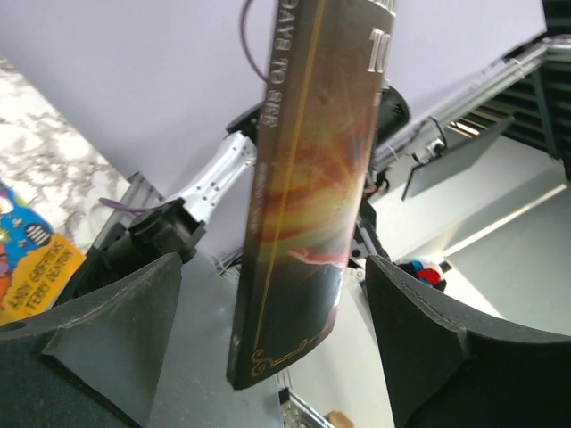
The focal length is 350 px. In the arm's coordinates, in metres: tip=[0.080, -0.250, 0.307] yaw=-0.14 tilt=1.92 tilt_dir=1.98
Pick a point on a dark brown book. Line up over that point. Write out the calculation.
Dark brown book: pixel (330, 51)
Where the gripper would land: (272, 262)
Offset right in the image ~ -0.053 m (measured in the arm's xy plane; from this camera angle, the point appears right of the landing spot)
Offset up in the image ~ -0.029 m (measured in the arm's xy plane; from this camera angle, the point appears above the landing spot)
Image right, in the arm's axes = (cos(yaw), sin(yaw)) = (cos(-0.14), sin(-0.14)) = (0.990, -0.140)
Image up, in the arm's axes = (-sin(yaw), cos(yaw)) = (0.140, 0.990)
Move = offset right * image right + offset up * image up = -0.053 * (0.990, -0.140) + (-0.029) * (0.140, 0.990) = (-0.057, -0.021) m
Target = tip + move = (0.080, -0.250) + (-0.057, -0.021) = (0.023, -0.271) m
Distance to move = sqrt((-0.057)**2 + (-0.021)**2) = 0.061 m
Lined up to begin with (within 0.02 m)? 0.061 >= 0.02, so no
